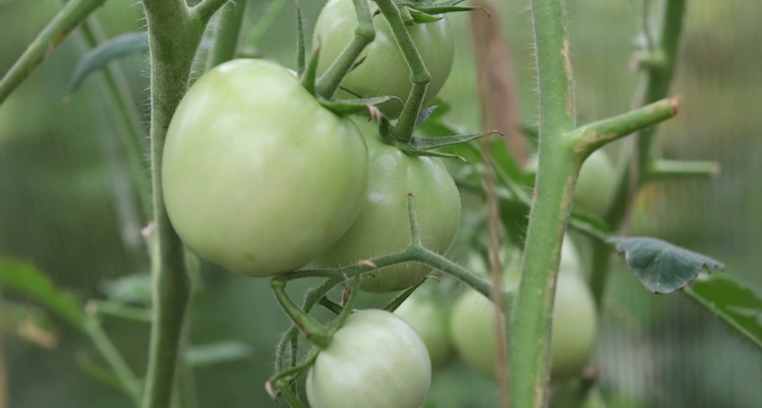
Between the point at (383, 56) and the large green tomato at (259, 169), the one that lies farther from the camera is the point at (383, 56).
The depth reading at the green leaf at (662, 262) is 47.0 centimetres.
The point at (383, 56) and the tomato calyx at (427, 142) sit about 3.6 centimetres from each other.
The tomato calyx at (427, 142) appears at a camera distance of 44.7 centimetres.
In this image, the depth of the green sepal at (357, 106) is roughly 39.8 centimetres.
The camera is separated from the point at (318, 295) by 42.8 centimetres.
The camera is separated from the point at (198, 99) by 39.6 centimetres.
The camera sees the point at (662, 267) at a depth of 46.8 centimetres.
